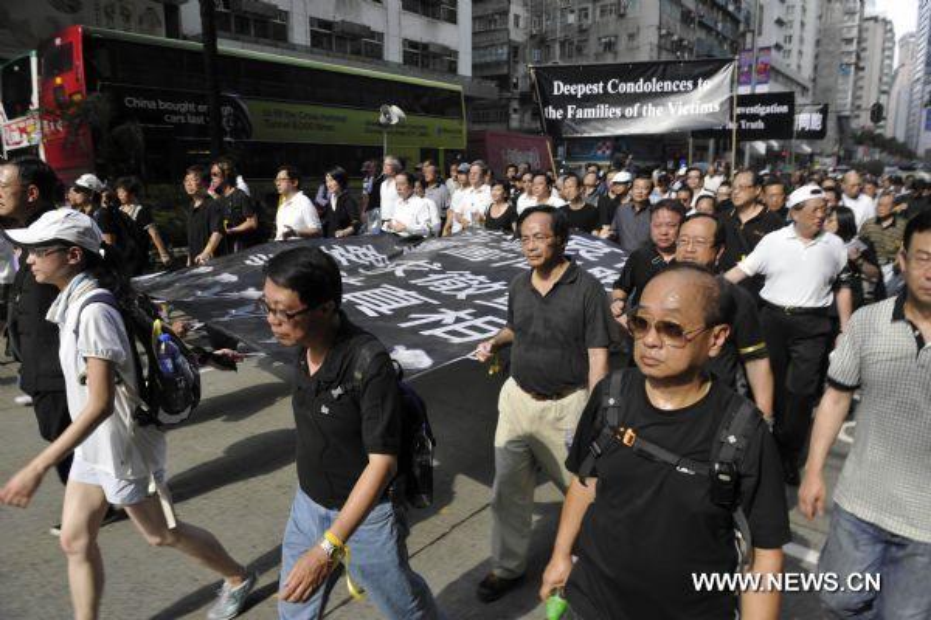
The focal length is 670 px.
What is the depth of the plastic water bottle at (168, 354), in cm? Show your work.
Edges: (167, 332), (169, 375)
True span ≈ 18.3 cm
Apparent span = √((169 − 167)² + (375 − 332)²) = 43 px
Distance from the camera = focal length × true span / apparent span = 670 × 18.3 / 43 = 285.1 cm
